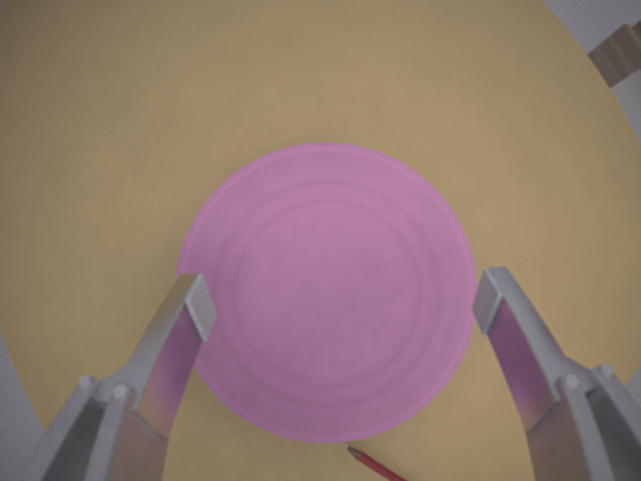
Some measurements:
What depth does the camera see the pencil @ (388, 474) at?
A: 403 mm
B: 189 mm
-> B
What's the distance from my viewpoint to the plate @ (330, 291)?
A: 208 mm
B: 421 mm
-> A
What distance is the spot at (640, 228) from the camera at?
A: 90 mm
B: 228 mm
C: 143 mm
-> B
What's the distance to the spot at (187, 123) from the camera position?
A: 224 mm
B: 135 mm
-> A
